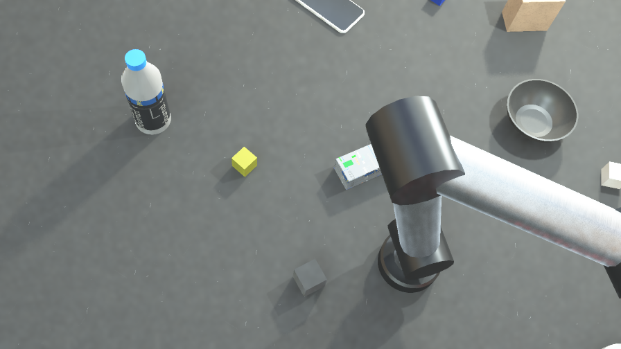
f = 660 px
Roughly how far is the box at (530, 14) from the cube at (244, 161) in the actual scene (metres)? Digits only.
0.611
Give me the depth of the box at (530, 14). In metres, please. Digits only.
1.243
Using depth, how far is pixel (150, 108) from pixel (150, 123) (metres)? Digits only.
0.048
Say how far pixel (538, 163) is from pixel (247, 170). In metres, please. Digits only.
0.512
